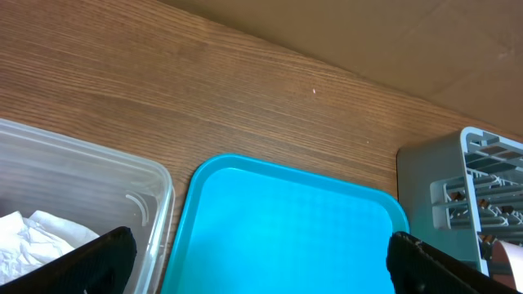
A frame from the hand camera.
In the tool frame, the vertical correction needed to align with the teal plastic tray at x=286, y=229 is 0.165 metres down.
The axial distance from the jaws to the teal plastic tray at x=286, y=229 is 0.183 metres.
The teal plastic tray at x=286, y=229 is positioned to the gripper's right.
